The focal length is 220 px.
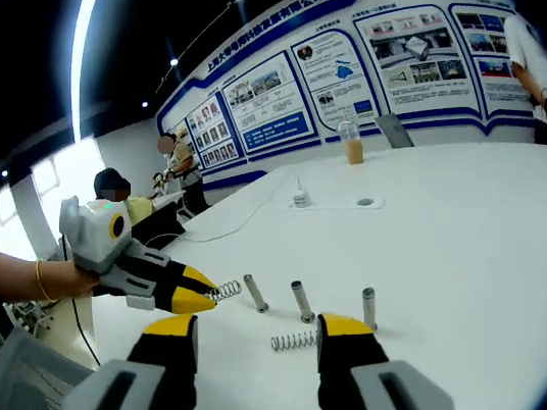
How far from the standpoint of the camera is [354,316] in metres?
0.21

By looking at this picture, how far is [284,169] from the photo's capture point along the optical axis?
3.931 ft

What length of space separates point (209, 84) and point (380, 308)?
135.96 inches

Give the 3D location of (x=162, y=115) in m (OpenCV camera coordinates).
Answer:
(-2.382, -1.999, 3.970)

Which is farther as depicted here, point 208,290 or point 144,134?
point 144,134

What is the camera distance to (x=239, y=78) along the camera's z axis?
8.166ft

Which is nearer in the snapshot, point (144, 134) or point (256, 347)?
point (256, 347)

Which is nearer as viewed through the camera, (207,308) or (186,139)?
(207,308)

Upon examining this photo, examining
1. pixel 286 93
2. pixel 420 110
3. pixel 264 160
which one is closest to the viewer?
pixel 420 110

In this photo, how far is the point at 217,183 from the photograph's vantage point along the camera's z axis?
12.620ft

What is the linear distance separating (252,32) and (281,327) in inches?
114.55

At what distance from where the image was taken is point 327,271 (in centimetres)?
30.0

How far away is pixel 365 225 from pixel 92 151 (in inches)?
200.03

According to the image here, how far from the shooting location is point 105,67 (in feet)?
6.63

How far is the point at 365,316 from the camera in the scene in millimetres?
175

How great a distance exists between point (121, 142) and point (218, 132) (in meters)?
2.59

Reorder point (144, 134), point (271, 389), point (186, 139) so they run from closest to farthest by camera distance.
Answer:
point (271, 389), point (186, 139), point (144, 134)

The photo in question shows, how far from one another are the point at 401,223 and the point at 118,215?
425mm

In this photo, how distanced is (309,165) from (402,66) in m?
1.48

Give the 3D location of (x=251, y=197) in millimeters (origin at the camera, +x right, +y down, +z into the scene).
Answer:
(-87, -31, 855)

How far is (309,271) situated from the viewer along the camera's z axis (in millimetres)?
314

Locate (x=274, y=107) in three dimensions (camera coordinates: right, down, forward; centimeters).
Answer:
(2.0, -119.3, 244.1)

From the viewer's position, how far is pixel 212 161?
143.49 inches
